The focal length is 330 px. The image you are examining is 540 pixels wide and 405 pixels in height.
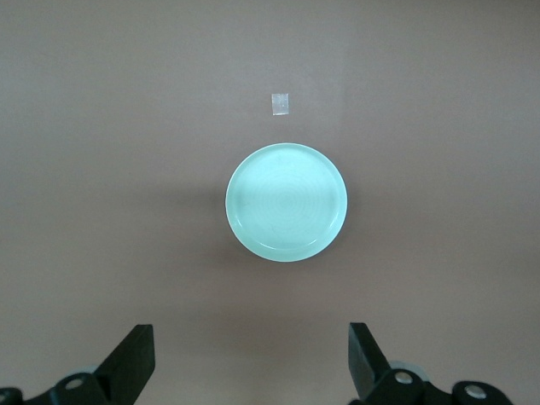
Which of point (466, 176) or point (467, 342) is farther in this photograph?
point (467, 342)

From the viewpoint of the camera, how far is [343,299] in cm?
55.0

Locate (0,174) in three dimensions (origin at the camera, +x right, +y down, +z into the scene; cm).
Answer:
(-41.4, -4.3, 50.7)

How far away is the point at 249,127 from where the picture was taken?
1.625 ft

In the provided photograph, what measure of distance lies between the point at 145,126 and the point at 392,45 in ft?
1.247

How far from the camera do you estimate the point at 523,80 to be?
48.2 centimetres

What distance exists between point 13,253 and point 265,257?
409 millimetres

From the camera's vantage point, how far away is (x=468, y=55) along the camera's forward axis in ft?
1.561

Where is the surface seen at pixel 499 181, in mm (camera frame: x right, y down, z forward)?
(360, -33, 511)

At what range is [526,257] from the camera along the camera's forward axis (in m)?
0.536

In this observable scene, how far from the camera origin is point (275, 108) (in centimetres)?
49.0

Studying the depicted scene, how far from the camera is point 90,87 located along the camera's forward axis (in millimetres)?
483

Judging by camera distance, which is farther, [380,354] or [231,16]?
[231,16]

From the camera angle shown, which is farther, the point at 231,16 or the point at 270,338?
the point at 270,338

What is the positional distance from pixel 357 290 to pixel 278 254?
0.484 feet

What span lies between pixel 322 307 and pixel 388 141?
0.288m

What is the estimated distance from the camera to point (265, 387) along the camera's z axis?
0.583 metres

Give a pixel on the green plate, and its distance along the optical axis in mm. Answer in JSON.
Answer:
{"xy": [287, 203], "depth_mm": 517}
